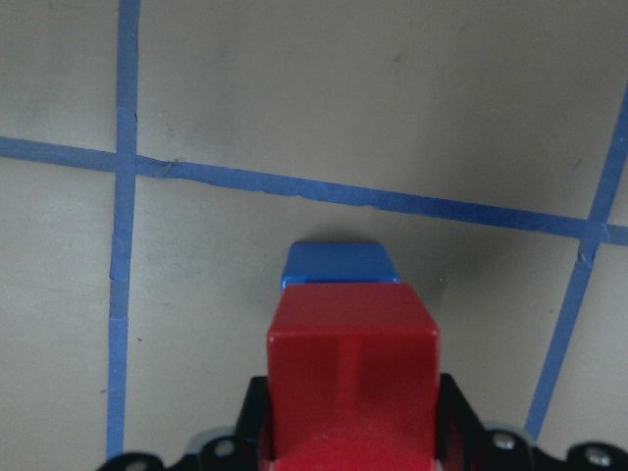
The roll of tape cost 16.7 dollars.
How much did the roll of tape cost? 16.7 dollars
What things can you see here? A red block, a blue block, strips of blue tape on a pale surface, and parts of a dark gripper.
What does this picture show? It shows a gripper holding a red block in front of a blue block, over a pale surface marked with blue tape.
I'd like the distance from the camera to pixel (273, 218). Answer in m. 0.230
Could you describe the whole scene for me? A dark gripper at the bottom edge is holding a red block up close to the camera. Just beyond it is a blue block, partly hidden from view. The pale surface underneath is marked with crossing lines of blue tape.
Are the camera and the red block near (352, 358) less than 0.18 meters apart? yes
